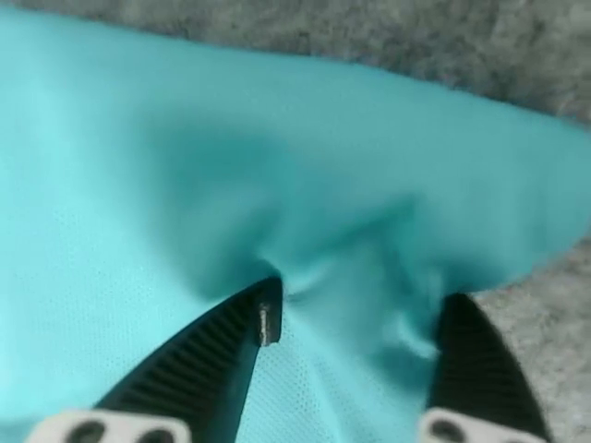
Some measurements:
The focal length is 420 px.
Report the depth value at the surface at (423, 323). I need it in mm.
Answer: 116 mm.
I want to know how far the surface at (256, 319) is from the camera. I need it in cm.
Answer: 11.5 cm.
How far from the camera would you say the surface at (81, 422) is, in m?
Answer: 0.072 m.
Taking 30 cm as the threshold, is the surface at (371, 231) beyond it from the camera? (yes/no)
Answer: No.
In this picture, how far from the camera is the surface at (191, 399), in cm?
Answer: 8.5 cm.
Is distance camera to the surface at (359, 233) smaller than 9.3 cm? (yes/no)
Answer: No.
